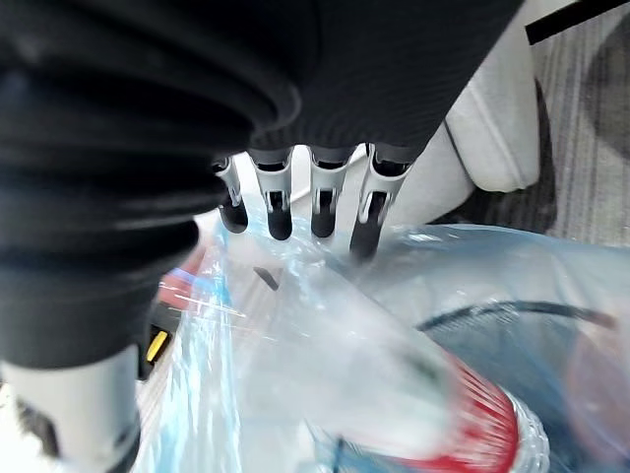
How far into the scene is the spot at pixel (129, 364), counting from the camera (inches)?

approximately 3.2 in

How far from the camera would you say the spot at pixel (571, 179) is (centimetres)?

approximately 43.5 cm

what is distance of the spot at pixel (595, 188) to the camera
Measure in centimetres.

approximately 40.7 cm

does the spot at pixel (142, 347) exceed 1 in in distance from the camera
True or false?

true

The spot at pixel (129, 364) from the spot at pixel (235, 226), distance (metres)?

approximately 0.105 m

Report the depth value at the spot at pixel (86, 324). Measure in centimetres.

approximately 6.5 cm

